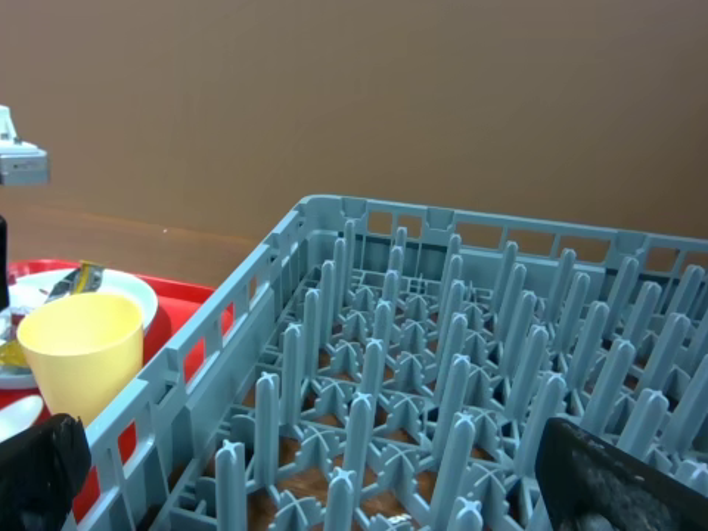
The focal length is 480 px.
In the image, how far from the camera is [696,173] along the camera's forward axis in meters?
0.541

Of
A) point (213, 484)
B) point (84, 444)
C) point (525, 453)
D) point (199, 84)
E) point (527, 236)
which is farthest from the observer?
point (199, 84)

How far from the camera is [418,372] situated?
1.281 feet

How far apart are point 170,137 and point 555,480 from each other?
64.2cm

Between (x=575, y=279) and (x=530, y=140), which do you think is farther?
(x=530, y=140)

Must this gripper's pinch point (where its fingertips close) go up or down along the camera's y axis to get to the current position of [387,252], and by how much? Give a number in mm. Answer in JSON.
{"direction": "up", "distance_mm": 48}

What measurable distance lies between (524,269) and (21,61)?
0.704 m

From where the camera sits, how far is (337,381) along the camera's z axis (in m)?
0.359

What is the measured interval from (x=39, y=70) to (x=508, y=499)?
747 mm

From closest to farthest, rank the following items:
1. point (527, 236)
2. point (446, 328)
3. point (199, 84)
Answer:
point (446, 328), point (527, 236), point (199, 84)

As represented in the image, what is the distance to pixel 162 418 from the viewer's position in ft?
0.813

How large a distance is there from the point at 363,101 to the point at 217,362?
37.8cm

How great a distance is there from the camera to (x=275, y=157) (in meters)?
0.611

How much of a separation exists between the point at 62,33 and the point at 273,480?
0.637m

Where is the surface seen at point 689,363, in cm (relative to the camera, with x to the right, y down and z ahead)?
(27.5, 8.1, 42.0)

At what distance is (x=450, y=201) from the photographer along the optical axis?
23.40 inches

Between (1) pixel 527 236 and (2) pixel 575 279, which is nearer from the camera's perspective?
(2) pixel 575 279

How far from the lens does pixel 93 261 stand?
0.555m

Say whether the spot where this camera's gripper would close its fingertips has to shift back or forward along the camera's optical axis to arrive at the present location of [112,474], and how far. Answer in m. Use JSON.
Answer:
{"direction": "forward", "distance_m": 0.113}

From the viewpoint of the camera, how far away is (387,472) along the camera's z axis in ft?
0.987

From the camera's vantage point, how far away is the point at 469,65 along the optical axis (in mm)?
535

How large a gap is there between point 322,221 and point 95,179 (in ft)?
1.252

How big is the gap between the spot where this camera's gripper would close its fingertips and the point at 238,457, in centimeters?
14.1

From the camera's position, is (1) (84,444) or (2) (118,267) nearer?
(1) (84,444)

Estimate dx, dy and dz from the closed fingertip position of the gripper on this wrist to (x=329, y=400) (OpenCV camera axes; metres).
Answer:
(-0.009, 0.063, 0.253)

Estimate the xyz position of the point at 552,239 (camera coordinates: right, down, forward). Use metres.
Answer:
(0.205, -0.027, 0.521)

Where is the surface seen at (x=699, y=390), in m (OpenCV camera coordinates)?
(0.221, 0.080, 0.328)
